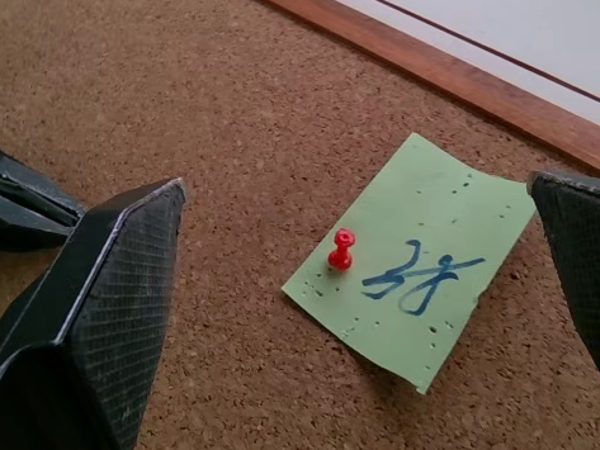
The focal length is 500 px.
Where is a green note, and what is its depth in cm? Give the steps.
Location: (420, 257)
Endpoints: (348, 209), (481, 294)
Span in pixels = sqrt((481 - 348)^2 + (294 - 209)^2) = 158 px
True span ≈ 4.8 cm
Distance from the camera = focal length * true span / span in pixels = 500 * 4.8 / 158 = 15.2 cm
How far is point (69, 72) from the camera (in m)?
0.221
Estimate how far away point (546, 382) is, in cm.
13.0
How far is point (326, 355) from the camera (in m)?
0.140
